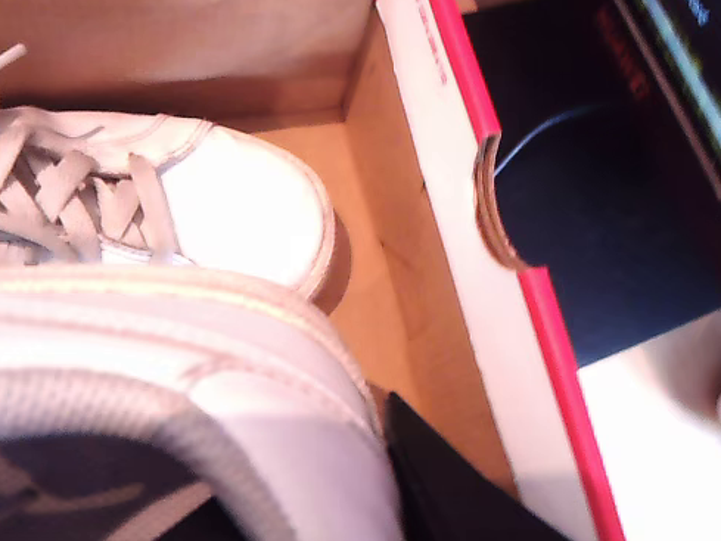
**Guess how far pixel column 662, row 524 is from the lens.
Options: 15.4 centimeters | 29.9 centimeters | 4.1 centimeters | 8.0 centimeters**
29.9 centimeters

**Between pixel column 277, row 186 and pixel column 251, row 167, how far is it? Measure in centimetres.**
1.3 centimeters.

**Is pixel column 221, row 243 less than 10 centimeters from the camera?
Options: Yes | No**
No

**Tell me how far into the scene pixel column 516, row 426 sits, measured from the camera.
Options: 30.3 centimeters | 20.1 centimeters | 8.8 centimeters | 13.3 centimeters**
20.1 centimeters

**What depth would a depth sensor at the camera report for pixel column 475, row 434?
Options: 16.4 centimeters | 23.2 centimeters**
23.2 centimeters

**Pixel column 251, row 167 is how far from the camera?
Options: 57.6 centimeters | 26.7 centimeters | 267.0 centimeters | 124.0 centimeters**
26.7 centimeters

**Ranking pixel column 277, row 186 and pixel column 628, row 98 by distance from the camera, which comes out farther?
Options: pixel column 277, row 186 | pixel column 628, row 98**
pixel column 277, row 186

